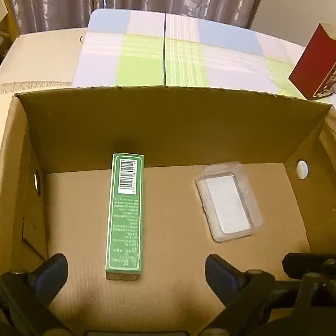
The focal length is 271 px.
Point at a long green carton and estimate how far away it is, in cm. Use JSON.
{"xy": [125, 216], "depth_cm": 23.1}
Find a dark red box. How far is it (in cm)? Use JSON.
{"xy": [326, 64], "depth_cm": 34.5}
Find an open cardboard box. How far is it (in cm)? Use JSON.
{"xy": [178, 122], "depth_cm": 25.2}
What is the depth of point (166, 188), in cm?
30.9
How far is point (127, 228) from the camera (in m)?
0.227
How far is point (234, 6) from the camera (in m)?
1.129
